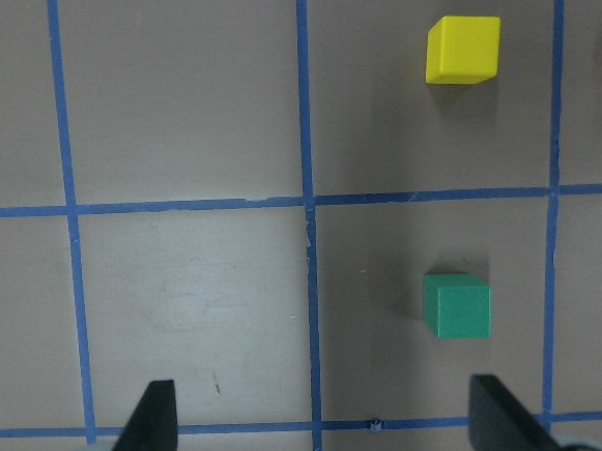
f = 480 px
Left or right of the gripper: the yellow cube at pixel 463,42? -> For the yellow cube at pixel 463,42, it's right.
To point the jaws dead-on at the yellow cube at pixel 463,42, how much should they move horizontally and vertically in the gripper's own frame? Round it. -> Go 14 cm right and 18 cm up.
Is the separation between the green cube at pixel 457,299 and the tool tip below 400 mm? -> yes
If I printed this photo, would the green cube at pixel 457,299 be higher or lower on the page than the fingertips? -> In the photo, the green cube at pixel 457,299 appears higher than the fingertips.
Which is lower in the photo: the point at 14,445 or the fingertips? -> The point at 14,445 is lower in the photo.
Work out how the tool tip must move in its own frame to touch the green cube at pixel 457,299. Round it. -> Move the gripper 15 cm right, 5 cm down and 28 cm forward.
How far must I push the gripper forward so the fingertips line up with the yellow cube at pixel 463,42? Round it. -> I'd say 27 cm.
